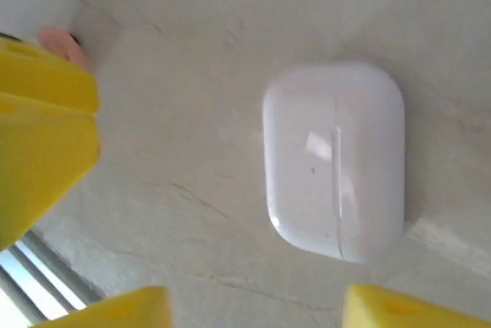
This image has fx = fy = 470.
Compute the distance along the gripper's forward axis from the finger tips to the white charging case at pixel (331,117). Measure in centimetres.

5.1 centimetres ahead.

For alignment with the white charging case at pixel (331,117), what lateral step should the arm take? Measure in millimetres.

About 21 millimetres right, I think.

